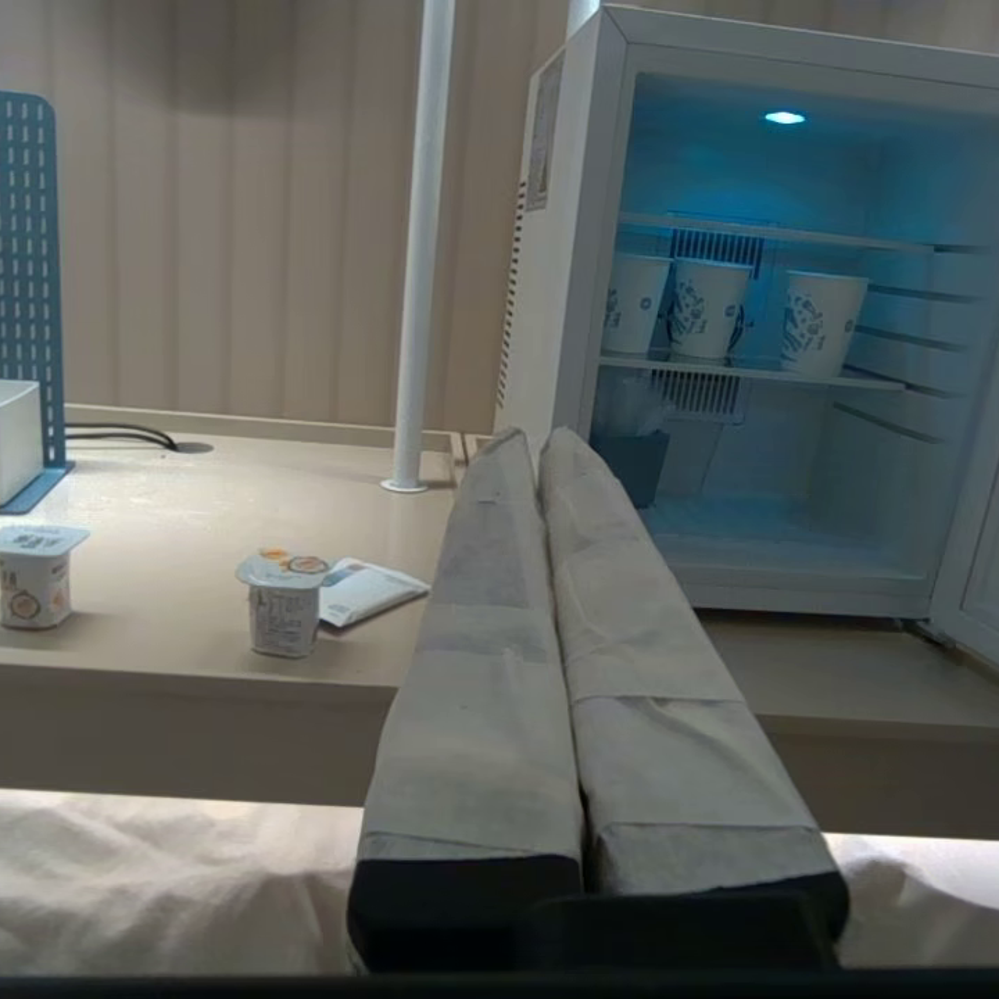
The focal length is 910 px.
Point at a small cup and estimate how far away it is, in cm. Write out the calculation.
Location: (280, 573)
Edges: (267, 653), (287, 551)
Apparent size = √((287 − 267)² + (653 − 551)²) = 104 px
Real size ≈ 7.4 cm
Distance from the camera = focal length × real size / apparent size = 910 × 7.4 / 104 = 64.8 cm
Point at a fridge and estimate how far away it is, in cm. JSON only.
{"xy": [928, 282], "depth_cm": 78.9}
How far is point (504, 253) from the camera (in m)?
1.214
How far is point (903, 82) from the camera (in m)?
0.661
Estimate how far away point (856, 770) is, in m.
0.659
